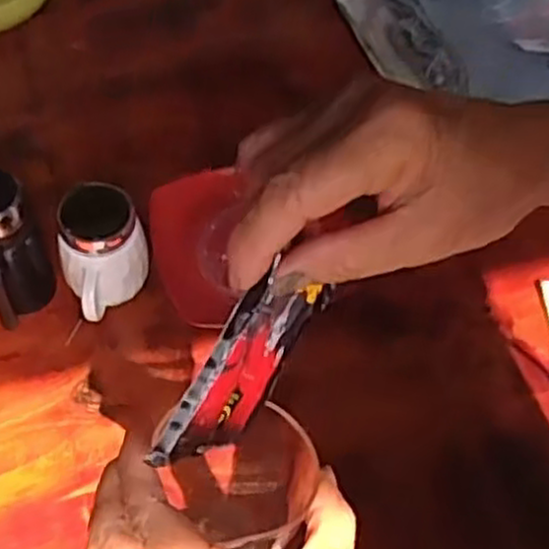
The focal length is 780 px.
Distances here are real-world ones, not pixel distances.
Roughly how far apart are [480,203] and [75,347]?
57.9 cm

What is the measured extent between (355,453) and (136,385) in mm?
223

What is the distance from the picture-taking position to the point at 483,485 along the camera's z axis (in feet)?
2.389

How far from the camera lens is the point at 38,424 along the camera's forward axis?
0.740 metres

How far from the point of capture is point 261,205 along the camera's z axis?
270 mm

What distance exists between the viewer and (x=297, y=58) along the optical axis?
1053 mm

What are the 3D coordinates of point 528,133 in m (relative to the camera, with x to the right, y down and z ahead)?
(0.086, -0.046, 0.293)

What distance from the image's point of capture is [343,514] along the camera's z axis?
0.307 meters

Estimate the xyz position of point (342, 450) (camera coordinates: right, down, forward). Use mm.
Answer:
(63, 168, 732)

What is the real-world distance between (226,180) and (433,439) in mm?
344

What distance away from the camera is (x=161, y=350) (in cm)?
80.0

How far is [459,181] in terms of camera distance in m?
0.280

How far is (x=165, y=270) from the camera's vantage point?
2.691 ft

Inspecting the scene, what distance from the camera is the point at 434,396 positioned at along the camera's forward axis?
0.785 meters

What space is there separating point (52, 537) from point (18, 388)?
0.523ft

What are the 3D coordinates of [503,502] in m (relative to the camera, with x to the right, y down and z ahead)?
(0.208, 0.210, 0.718)
